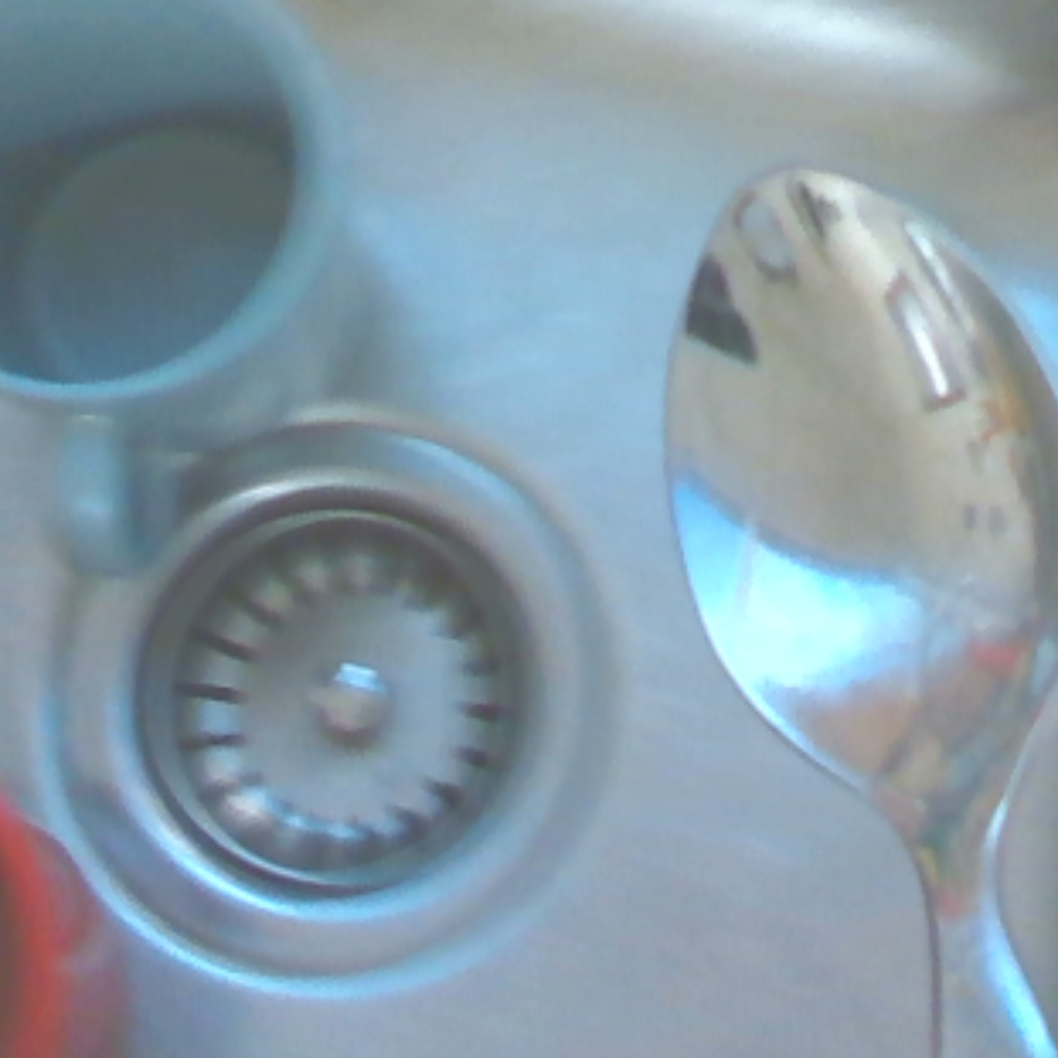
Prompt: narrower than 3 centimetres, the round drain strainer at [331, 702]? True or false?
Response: False

